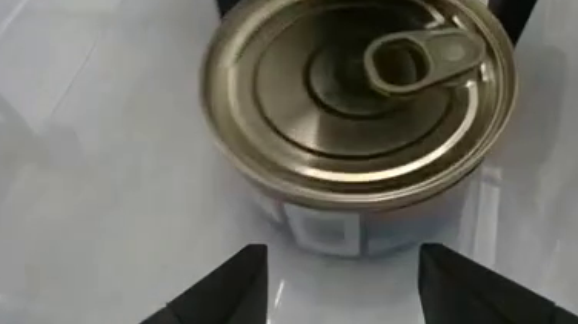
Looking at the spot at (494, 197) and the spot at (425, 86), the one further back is the spot at (494, 197).
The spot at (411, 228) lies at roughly 0.14m from the camera.
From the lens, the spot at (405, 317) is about 0.14m away.
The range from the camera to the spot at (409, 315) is 0.14m.
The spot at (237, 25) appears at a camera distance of 0.14m.
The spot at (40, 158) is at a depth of 0.19m.
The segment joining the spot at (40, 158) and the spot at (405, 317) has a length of 0.14m.
